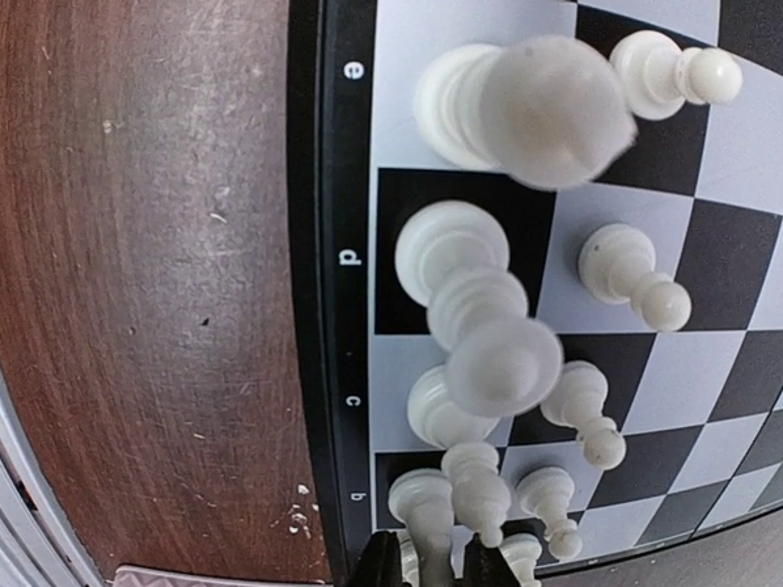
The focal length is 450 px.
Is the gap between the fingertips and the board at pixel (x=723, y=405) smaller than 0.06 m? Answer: No.
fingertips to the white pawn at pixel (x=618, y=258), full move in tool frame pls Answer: 0.032 m to the right / 0.066 m up / 0.009 m forward.
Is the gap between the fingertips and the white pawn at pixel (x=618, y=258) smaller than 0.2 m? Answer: Yes.
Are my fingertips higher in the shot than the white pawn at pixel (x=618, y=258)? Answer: No.
